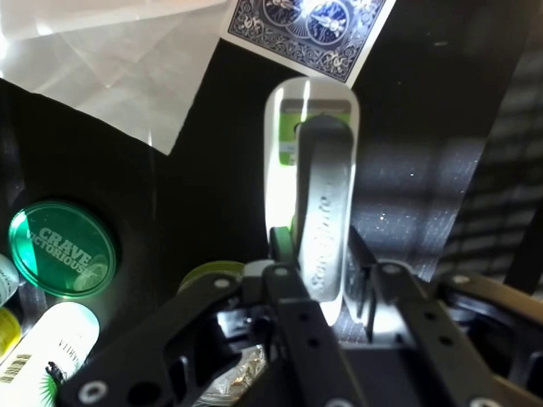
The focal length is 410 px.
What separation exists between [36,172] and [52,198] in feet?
0.073

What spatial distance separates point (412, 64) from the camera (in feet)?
0.847

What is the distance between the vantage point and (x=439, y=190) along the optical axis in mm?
291

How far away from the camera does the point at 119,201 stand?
0.999 ft

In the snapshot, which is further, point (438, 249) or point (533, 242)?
point (533, 242)

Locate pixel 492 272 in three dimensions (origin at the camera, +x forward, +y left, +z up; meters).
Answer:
(0.652, -0.331, -0.105)

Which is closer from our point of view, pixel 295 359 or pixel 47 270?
pixel 295 359

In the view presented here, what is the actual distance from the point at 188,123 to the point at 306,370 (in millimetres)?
226

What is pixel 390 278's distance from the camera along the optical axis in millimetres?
125

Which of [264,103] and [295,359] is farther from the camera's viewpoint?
[264,103]

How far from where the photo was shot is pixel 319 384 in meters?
0.074

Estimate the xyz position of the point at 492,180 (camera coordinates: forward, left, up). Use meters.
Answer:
(0.588, -0.298, 0.031)

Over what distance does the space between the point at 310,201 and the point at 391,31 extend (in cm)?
15.3

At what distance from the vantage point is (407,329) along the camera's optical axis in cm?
9.6

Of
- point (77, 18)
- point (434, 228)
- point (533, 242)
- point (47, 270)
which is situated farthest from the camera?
point (533, 242)

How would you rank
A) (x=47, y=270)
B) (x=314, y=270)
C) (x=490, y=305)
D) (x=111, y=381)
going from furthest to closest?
(x=47, y=270) > (x=314, y=270) > (x=490, y=305) > (x=111, y=381)

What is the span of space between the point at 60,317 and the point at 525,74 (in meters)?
0.576

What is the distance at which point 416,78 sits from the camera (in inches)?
10.28

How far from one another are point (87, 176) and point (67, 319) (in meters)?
0.120

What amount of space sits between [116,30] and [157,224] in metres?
0.137

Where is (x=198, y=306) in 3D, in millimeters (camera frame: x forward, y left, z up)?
(107, 19, -27)

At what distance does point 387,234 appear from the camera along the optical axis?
30.6 cm

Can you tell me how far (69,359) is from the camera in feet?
0.984
